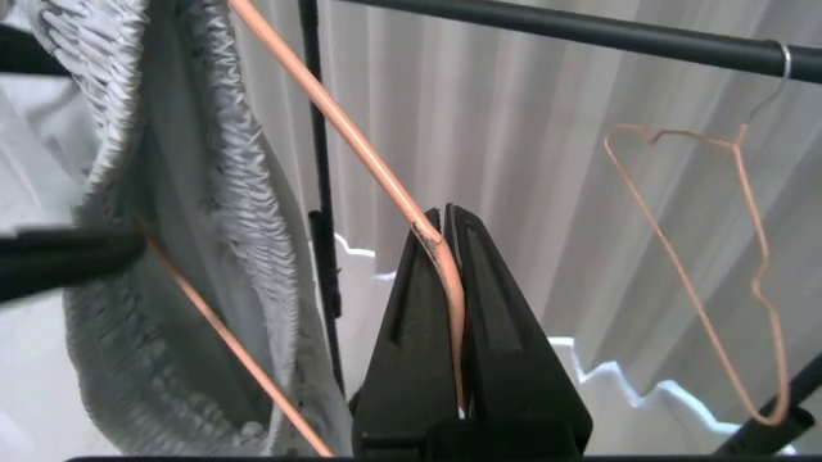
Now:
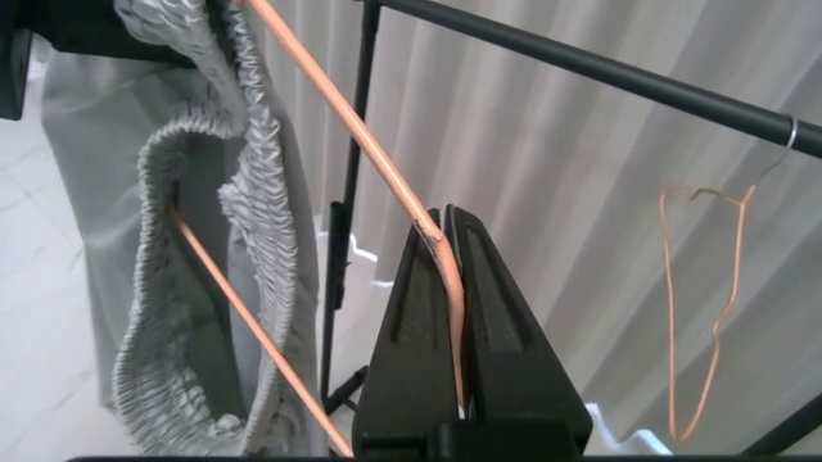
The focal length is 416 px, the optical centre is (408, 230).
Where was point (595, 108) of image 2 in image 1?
[563, 67]
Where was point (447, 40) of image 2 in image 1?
[401, 22]
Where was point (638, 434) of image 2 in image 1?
[661, 386]
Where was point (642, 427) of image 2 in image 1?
[664, 379]
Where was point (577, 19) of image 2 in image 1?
out of view
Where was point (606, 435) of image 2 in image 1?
[628, 390]
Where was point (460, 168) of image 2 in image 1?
[438, 152]
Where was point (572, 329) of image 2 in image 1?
[577, 293]
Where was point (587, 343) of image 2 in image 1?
[595, 305]
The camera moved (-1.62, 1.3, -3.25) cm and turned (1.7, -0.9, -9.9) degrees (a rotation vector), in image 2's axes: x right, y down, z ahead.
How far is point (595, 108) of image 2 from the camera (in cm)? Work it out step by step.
Match in image 1: (563, 67)
Lens distortion: small
Corrected for the turn = (563, 67) rotated by (-1.7, 0.9, 9.9) degrees = (593, 109)
Parallax in x = 593 - 595 = -2 px, too small to triangulate
Estimated depth ≈ 103.5 cm
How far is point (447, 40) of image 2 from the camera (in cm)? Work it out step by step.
Match in image 1: (401, 22)
Lens distortion: small
Corrected for the turn = (401, 22) rotated by (-1.7, 0.9, 9.9) degrees = (442, 39)
Parallax in x = 442 - 447 = -5 px, too small to triangulate
Estimated depth ≈ 118.6 cm
